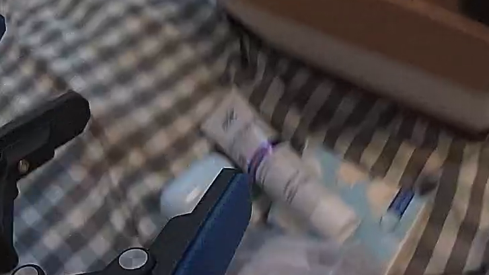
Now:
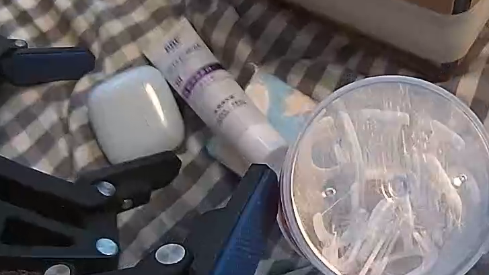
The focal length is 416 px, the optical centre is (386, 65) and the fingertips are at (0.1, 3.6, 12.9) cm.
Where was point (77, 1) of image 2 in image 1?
[124, 78]
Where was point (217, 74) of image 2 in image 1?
[279, 150]
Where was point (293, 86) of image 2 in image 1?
[342, 154]
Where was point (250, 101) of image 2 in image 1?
[314, 175]
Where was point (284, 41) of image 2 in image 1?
[328, 108]
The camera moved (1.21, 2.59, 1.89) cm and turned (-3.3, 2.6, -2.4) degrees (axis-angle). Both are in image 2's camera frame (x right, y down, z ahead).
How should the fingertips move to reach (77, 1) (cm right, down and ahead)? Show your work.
Same point in image 1: (124, 78)
Lens distortion: too large to triangulate
Depth ≈ 19.1 cm
Right of the camera ≈ -18.1 cm
Down from the camera ≈ -3.7 cm
From the fingertips = (right, down, depth) − fingertips = (-18.1, -3.7, 19.1) − (0.1, 3.6, 12.9) = (-18.2, -7.3, 6.2) cm
If I closed now, would that point be between the fingertips? no
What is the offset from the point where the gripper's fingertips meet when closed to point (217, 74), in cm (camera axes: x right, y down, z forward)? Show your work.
Same point in image 1: (279, 150)
Lens distortion: too large to triangulate
Depth ≈ 19.1 cm
Right of the camera ≈ -8.2 cm
Down from the camera ≈ 0.4 cm
From the fingertips = (right, down, depth) − fingertips = (-8.2, 0.4, 19.1) − (0.1, 3.6, 12.9) = (-8.3, -3.2, 6.2) cm
If I closed now, would that point be between the fingertips? no
